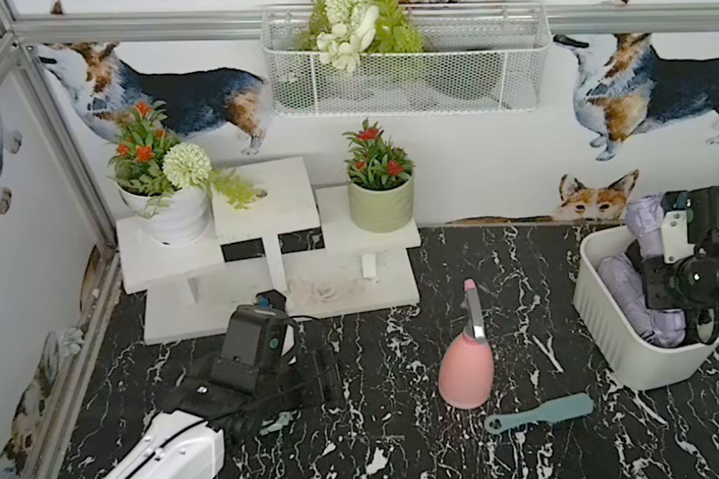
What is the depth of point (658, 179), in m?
1.223
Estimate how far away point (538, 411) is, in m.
0.984
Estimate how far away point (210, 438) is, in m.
0.565
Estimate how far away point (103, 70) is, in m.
1.013
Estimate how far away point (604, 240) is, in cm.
104.7
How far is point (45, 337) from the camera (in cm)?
105.9
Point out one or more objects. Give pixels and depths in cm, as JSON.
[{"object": "green pot red flowers", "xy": [380, 175], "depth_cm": 92.6}, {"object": "white pot red flowers", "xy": [168, 185], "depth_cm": 89.8}, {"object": "fern and white flowers", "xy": [356, 20], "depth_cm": 80.5}]
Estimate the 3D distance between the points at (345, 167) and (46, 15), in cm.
48.6
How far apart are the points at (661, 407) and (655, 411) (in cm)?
1.5
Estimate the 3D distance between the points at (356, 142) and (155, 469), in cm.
56.0
